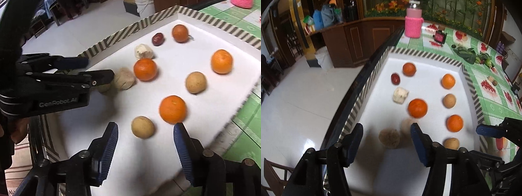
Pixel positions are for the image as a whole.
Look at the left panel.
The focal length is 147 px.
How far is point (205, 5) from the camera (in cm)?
33.7
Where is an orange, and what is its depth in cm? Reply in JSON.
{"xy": [173, 109], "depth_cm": 14.8}
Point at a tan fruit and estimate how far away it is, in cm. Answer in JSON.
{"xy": [143, 127], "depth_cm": 14.4}
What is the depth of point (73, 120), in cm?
18.8
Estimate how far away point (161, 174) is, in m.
0.13
